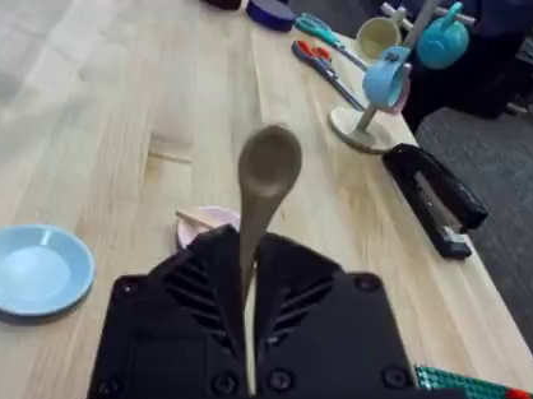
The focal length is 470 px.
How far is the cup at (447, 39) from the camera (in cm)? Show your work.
Real size ≈ 5.3 cm
Edges: (433, 23), (460, 55)
Apparent size = √((460 − 433)² + (55 − 23)²) = 42 px
Distance = focal length × real size ÷ apparent size = 470 × 5.3 ÷ 42 = 59.3 cm
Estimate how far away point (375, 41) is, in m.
0.618
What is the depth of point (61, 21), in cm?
62.7
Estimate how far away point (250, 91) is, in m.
0.692
